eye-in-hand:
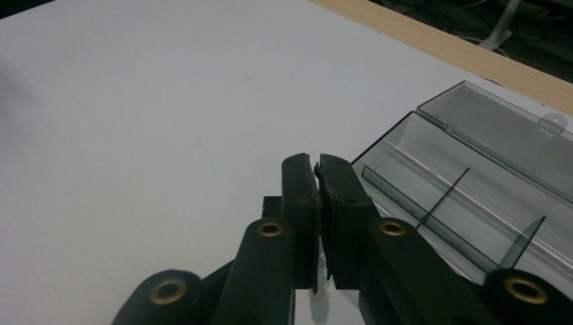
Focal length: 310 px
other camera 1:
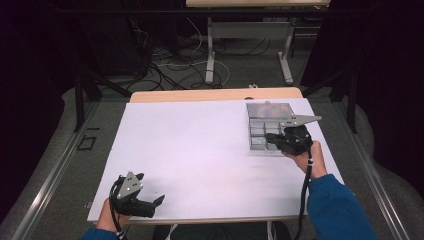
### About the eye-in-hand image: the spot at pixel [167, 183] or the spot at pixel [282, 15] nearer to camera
the spot at pixel [167, 183]

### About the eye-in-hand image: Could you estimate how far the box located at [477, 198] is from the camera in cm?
about 26 cm

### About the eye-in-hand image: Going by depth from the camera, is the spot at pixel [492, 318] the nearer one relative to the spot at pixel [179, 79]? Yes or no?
yes

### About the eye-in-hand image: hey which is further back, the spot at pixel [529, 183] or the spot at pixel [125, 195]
the spot at pixel [125, 195]

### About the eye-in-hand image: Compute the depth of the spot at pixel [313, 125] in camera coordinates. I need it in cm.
about 32 cm

